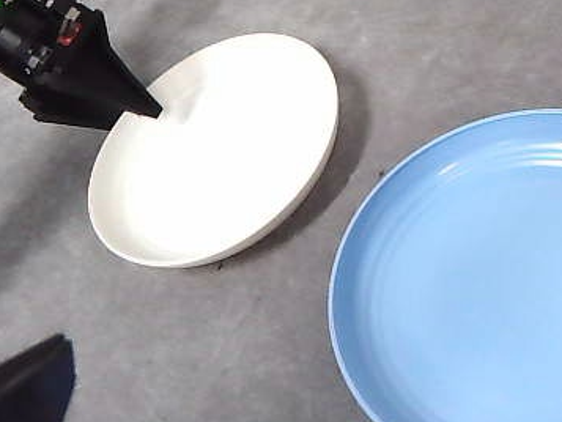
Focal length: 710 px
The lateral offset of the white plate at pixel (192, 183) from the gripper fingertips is 10 cm to the left.
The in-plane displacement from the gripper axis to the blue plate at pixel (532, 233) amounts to 10 cm to the right and 9 cm down.
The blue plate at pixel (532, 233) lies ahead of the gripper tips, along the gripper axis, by 24 cm.
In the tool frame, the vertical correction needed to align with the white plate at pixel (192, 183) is 11 cm down.
